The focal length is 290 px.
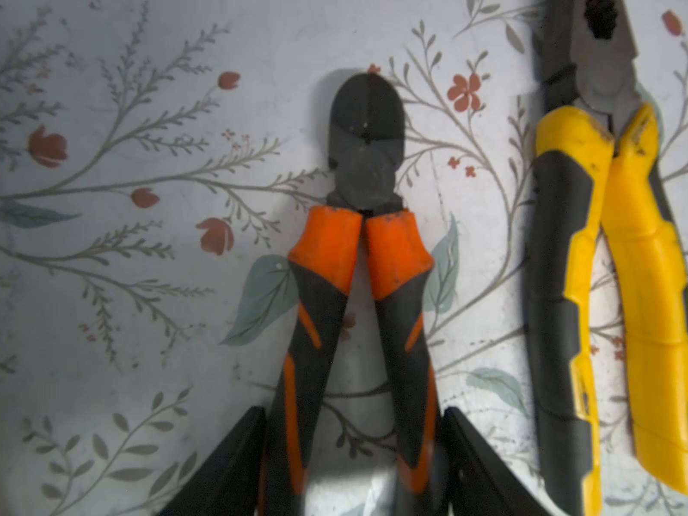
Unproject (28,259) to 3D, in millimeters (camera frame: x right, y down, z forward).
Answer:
(-98, 0, 93)

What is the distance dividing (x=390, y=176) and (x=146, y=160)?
0.254 ft

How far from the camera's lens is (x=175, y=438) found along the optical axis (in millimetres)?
97

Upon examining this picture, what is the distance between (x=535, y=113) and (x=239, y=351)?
13.0cm

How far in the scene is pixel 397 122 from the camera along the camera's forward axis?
0.292 feet

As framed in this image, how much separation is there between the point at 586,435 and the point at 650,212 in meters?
0.07

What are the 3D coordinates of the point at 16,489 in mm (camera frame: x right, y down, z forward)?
(-103, 68, 94)

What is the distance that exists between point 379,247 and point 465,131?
54 millimetres

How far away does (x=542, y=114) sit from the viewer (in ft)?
0.34

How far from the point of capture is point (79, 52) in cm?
9.2

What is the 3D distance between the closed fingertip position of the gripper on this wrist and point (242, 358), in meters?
0.04

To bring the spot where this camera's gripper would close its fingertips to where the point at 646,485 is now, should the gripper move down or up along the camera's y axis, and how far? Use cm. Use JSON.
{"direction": "down", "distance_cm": 3.4}

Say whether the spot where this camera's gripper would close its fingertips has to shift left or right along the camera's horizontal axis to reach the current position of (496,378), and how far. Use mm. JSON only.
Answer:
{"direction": "right", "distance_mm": 53}

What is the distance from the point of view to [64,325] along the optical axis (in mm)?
94

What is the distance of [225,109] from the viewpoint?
9.6 centimetres

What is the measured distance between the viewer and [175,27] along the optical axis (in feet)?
0.31

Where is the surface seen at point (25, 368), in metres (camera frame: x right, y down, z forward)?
(-0.100, 0.032, 0.093)

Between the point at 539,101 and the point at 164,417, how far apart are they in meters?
0.16

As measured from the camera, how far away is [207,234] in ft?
0.32

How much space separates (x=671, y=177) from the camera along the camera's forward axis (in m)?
0.11

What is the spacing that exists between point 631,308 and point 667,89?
80 millimetres

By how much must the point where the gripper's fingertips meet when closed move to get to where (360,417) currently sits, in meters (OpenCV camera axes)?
(0.003, 0.002, 0.006)
